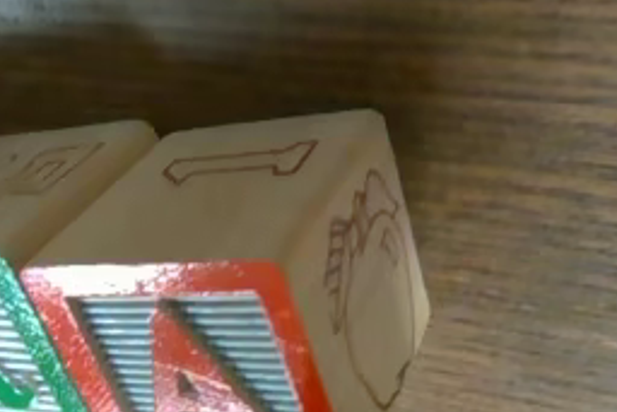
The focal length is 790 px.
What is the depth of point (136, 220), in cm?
7.8
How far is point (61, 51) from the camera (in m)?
0.100
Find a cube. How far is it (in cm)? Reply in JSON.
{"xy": [225, 287], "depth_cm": 6.8}
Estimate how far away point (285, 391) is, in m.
0.073
